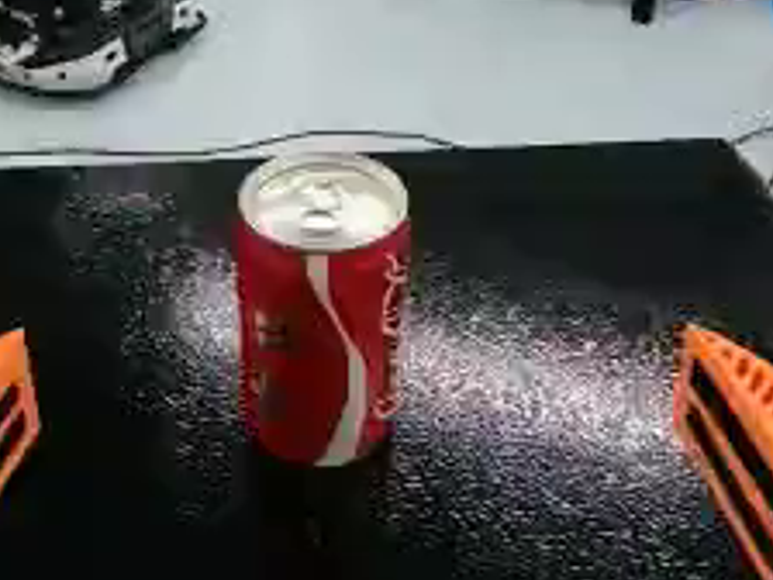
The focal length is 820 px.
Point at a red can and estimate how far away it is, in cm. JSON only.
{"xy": [322, 312], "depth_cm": 25.1}
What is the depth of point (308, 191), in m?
0.27
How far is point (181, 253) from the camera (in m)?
0.40
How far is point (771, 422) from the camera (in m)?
0.14
